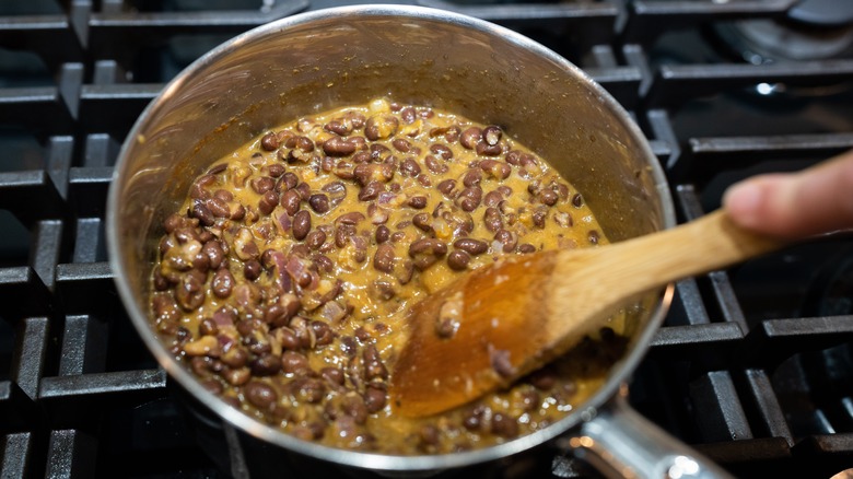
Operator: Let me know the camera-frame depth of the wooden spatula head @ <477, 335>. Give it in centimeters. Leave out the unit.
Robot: 41.2
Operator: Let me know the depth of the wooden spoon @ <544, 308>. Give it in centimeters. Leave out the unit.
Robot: 40.0
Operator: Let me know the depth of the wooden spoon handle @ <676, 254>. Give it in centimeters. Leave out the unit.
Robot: 37.1
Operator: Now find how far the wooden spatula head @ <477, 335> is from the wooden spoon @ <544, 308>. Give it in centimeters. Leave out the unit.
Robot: 2.7
